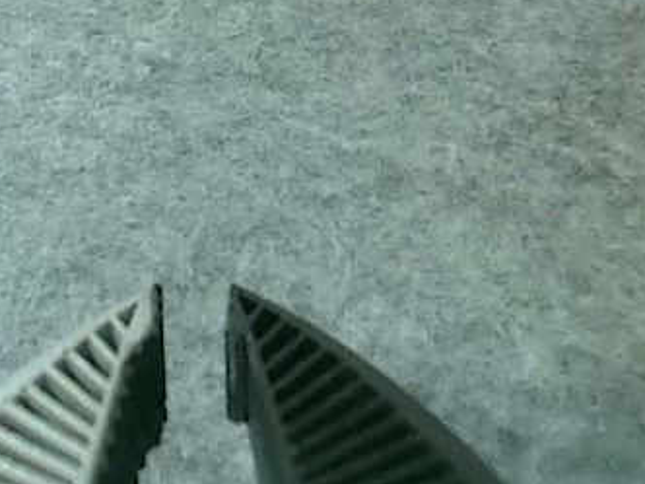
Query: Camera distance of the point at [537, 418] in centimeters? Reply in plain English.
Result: It's about 24.5 cm away.
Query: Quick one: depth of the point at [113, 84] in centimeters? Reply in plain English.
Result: Close to 30.6 cm.
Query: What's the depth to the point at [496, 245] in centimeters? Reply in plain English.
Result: Roughly 27.5 cm.
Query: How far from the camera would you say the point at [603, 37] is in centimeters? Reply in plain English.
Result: The depth is 32.5 cm.
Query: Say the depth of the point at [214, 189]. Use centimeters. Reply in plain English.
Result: Somewhere near 28.5 cm.
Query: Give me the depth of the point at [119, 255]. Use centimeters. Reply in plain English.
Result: Around 27.0 cm.
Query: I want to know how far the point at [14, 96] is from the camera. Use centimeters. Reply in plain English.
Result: Roughly 30.3 cm.
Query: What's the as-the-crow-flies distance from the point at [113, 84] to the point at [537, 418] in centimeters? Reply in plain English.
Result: Roughly 17.8 cm.
